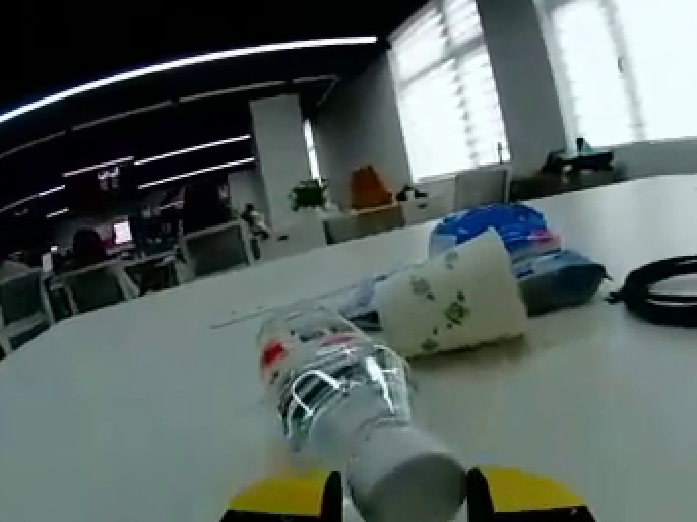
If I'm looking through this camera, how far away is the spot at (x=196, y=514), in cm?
Maybe 16.5 cm.
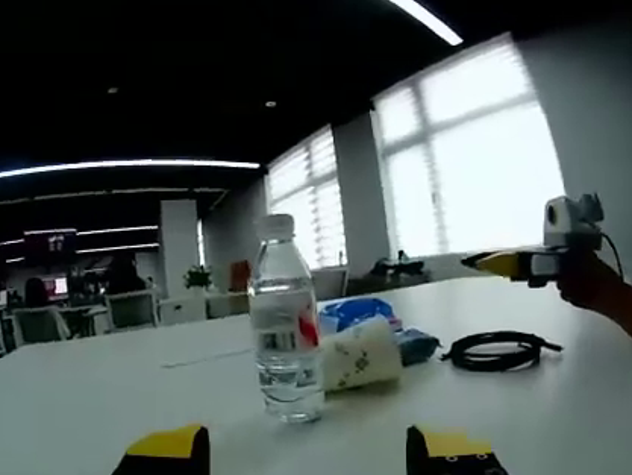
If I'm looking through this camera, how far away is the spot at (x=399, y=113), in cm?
Maybe 309.9 cm.
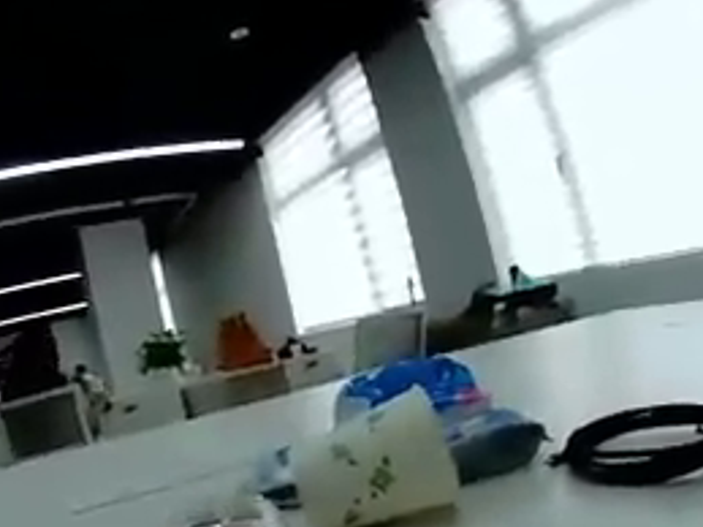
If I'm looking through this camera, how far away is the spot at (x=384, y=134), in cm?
Maybe 381.2 cm.
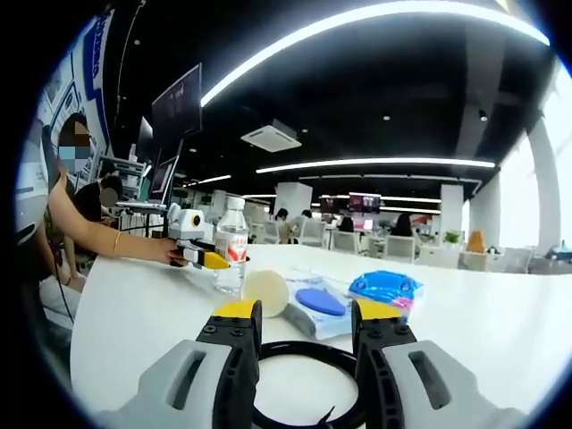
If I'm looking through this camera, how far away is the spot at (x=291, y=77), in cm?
Maybe 210.9 cm.
